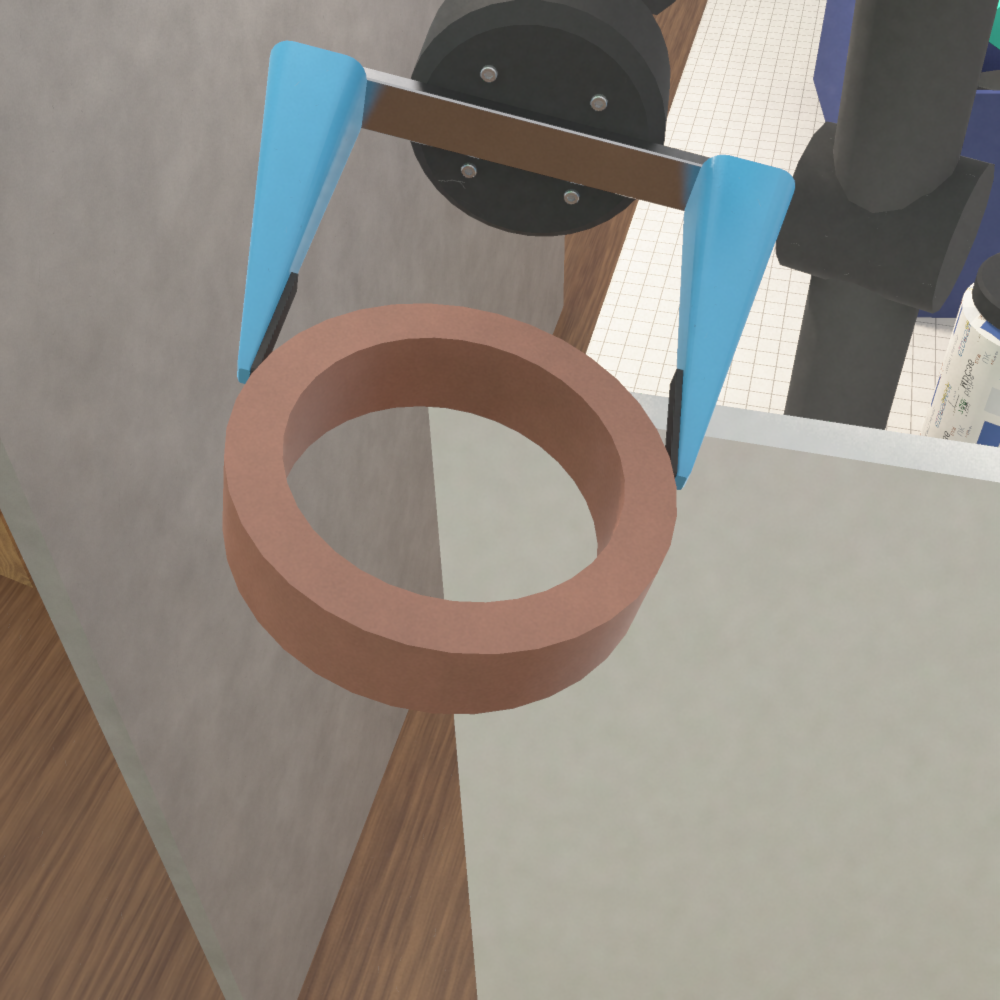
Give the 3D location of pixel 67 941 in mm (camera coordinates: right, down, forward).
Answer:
(-470, 480, 1271)

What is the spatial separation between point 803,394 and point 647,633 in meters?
0.177

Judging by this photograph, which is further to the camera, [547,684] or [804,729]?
[804,729]

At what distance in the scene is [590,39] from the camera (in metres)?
0.338

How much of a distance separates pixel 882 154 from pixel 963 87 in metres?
0.042

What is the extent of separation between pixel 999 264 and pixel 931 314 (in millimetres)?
198

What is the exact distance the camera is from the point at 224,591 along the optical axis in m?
0.868

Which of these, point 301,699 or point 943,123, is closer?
point 943,123

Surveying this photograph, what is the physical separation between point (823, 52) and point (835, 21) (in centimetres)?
4.7

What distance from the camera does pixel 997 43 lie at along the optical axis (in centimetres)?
87.3

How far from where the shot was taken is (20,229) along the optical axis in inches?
22.24

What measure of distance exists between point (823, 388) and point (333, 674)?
44.7 cm

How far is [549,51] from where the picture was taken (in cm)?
34.2

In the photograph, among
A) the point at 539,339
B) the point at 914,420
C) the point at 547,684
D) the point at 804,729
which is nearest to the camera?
the point at 547,684

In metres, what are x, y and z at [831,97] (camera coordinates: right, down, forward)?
(0.293, -0.355, 1.032)

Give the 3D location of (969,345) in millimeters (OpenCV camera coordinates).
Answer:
(260, -86, 648)

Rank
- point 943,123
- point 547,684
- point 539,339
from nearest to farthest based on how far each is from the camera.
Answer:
1. point 547,684
2. point 539,339
3. point 943,123

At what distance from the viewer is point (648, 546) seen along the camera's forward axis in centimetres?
25.2

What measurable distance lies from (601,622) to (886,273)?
380mm

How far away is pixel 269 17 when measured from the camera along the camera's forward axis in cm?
78.2

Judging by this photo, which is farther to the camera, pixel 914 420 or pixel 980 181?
pixel 914 420

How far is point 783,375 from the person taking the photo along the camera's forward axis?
0.802 meters

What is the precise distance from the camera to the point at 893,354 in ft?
1.989
